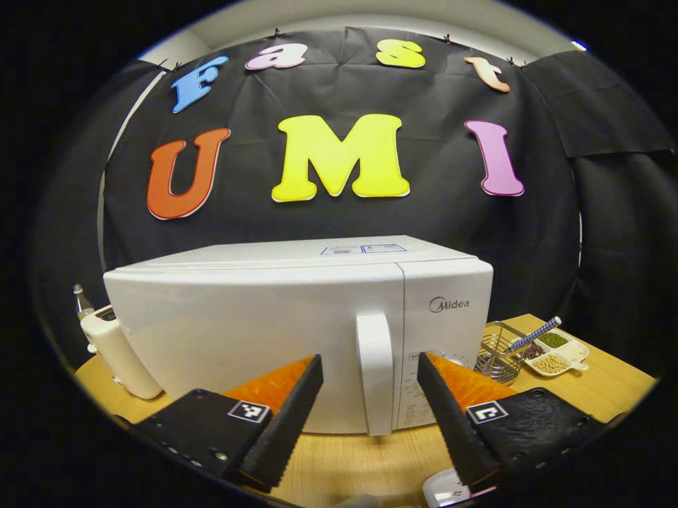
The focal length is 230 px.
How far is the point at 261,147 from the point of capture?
1.673 ft

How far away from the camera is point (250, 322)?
0.145 meters

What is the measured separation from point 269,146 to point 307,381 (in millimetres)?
592

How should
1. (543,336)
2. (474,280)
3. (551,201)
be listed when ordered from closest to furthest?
(474,280)
(543,336)
(551,201)

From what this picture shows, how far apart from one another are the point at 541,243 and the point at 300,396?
781 millimetres

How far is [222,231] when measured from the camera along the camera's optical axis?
516 mm

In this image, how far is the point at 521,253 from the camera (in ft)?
1.656

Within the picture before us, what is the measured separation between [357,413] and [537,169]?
33.72 inches

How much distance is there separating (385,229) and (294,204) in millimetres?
231

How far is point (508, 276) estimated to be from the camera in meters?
0.511

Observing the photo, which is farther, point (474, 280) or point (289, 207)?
point (289, 207)

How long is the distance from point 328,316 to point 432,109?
0.709m

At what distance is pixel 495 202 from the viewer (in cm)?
49.8

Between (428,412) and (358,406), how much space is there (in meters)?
0.077

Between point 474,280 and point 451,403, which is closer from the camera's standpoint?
point 451,403

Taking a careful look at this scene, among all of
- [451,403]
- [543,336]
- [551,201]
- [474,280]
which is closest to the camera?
[451,403]

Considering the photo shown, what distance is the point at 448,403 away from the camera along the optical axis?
0.234 feet

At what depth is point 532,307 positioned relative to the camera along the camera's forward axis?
519 millimetres

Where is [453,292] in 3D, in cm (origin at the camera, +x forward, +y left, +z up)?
(13.6, -7.7, -3.0)

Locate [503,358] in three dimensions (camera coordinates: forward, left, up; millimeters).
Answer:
(218, -220, -166)

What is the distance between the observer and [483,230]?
0.507 m

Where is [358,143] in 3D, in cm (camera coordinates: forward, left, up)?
(52.3, -3.9, 32.7)
